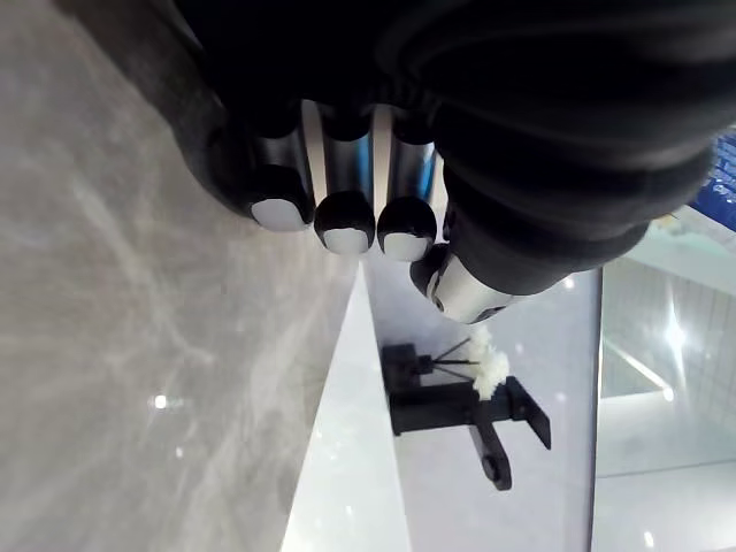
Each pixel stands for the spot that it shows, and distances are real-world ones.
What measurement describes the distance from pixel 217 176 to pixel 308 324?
96 millimetres

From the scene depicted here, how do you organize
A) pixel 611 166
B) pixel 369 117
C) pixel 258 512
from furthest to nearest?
pixel 258 512 → pixel 369 117 → pixel 611 166

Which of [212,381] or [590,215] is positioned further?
[212,381]

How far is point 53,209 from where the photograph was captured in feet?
0.181

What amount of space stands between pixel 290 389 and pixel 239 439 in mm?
40

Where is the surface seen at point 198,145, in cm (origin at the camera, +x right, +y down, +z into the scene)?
(-4.6, -3.6, 8.9)

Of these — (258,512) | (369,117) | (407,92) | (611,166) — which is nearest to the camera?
(611,166)

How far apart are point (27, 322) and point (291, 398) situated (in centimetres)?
11.5

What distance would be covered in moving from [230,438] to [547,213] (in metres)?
0.110

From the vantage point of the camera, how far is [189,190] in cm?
8.7

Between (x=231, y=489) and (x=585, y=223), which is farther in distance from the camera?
(x=231, y=489)

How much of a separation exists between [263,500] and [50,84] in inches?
5.55

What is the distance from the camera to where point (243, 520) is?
0.389ft

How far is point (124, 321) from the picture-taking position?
6.9 cm

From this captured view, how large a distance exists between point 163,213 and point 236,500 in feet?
0.309

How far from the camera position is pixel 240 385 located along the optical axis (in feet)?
0.376

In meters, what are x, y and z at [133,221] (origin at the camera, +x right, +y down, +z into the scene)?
(-0.050, -0.013, 0.071)

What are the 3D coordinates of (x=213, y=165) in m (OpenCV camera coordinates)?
(-0.045, -0.033, 0.096)

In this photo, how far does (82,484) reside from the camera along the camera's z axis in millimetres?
62

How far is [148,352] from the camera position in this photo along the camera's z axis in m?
0.076

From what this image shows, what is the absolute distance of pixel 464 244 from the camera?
8.1 centimetres

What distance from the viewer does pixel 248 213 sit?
11.1 cm

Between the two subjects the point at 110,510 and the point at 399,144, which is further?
the point at 399,144
